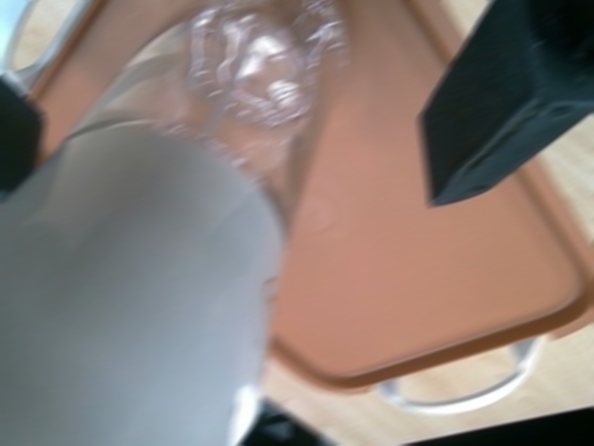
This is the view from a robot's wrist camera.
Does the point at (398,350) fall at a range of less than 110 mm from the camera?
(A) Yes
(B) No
B

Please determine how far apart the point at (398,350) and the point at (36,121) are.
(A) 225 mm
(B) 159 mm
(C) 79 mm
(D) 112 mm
A

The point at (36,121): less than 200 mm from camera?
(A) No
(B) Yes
B

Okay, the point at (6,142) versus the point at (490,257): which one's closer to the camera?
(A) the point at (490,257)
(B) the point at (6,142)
B

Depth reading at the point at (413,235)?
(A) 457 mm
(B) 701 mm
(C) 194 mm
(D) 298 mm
C

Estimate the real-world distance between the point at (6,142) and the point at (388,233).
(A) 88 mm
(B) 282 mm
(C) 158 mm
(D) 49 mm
C

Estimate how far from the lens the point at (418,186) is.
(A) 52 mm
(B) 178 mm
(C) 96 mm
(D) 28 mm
B

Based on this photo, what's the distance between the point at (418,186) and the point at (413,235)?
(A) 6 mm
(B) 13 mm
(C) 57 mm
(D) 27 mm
D

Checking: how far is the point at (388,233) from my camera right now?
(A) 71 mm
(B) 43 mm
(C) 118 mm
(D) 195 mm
D

